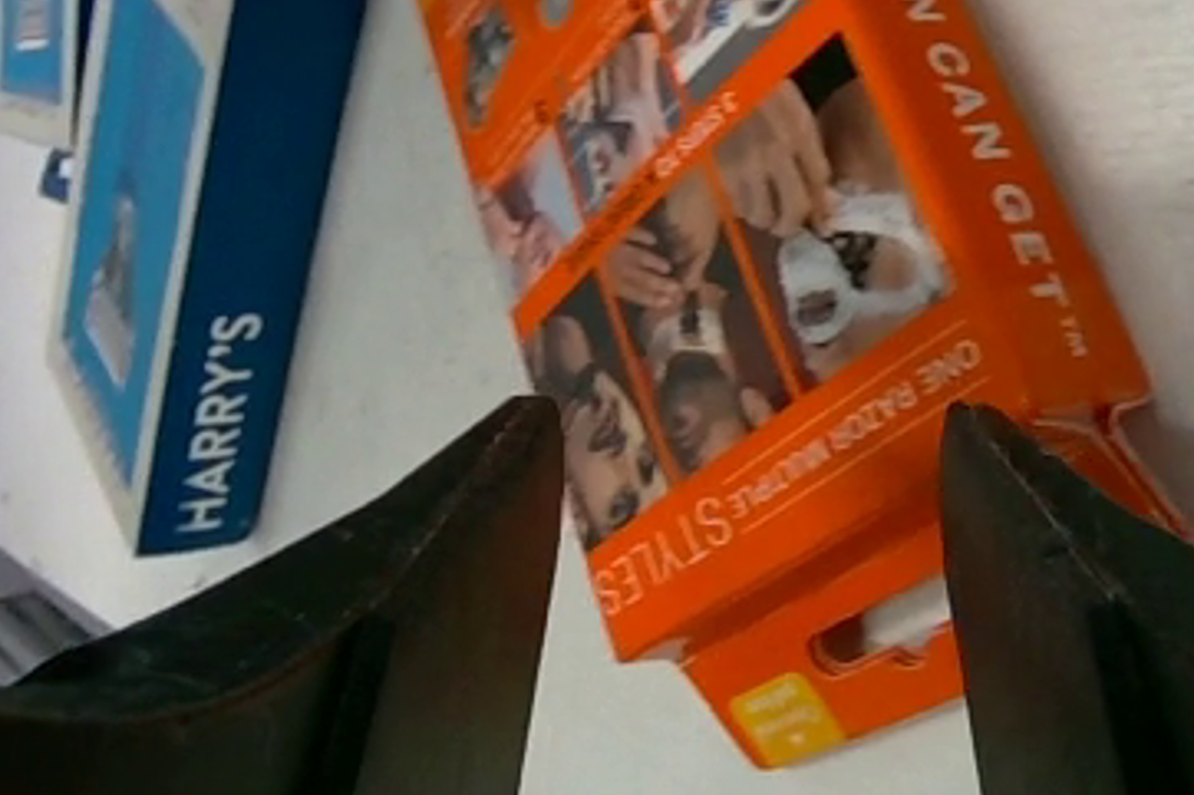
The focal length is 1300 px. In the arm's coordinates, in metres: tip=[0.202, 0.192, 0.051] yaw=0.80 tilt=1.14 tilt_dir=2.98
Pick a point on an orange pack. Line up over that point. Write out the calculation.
Orange pack: at (783, 235)
Spot straight below the gripper: (887, 390)
Gap right in the image ≈ -0.020 m
Gap up in the image ≈ 0.019 m
Image right, in the arm's axes = (cos(yaw), sin(yaw)) = (cos(0.80), sin(0.80)) = (0.697, 0.717)
Image up, in the arm's axes = (-sin(yaw), cos(yaw)) = (-0.717, 0.697)
Move = gap right * image right + gap up * image up = -0.020 * (0.697, 0.717) + 0.019 * (-0.717, 0.697) = (-0.028, -0.001) m
Goal = tip + move = (0.202, 0.192) + (-0.028, -0.001) = (0.174, 0.191) m
Length of the move = sqrt((-0.028)^2 + (-0.001)^2) = 0.028 m
Already lined up (within 0.02 m)? 0.028 >= 0.02, so no
